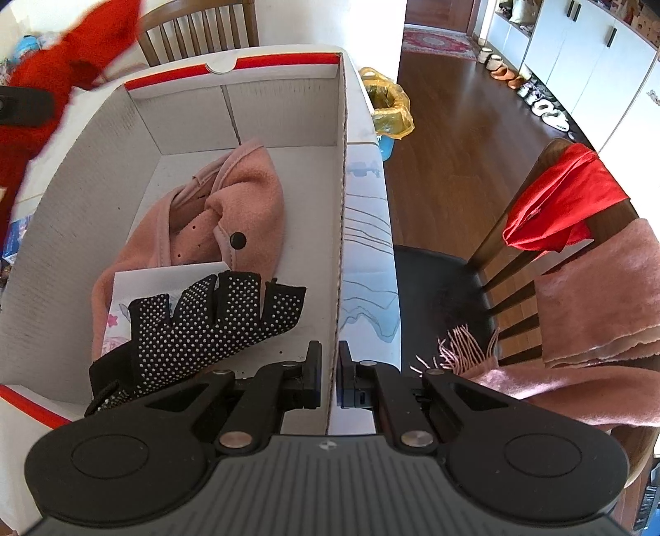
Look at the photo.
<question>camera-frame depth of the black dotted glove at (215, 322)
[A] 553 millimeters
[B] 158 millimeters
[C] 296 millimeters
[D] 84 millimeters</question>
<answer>[B]</answer>
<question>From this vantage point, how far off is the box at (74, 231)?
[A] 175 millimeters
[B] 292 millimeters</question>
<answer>[A]</answer>
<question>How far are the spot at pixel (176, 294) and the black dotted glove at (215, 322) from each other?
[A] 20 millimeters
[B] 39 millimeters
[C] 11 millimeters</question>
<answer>[B]</answer>
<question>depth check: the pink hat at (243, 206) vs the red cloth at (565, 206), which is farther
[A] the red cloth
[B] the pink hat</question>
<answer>[A]</answer>
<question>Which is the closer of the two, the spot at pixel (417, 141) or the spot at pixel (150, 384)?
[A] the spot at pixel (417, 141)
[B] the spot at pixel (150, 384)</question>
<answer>[B]</answer>
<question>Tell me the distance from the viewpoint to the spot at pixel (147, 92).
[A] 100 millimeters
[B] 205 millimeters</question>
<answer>[B]</answer>
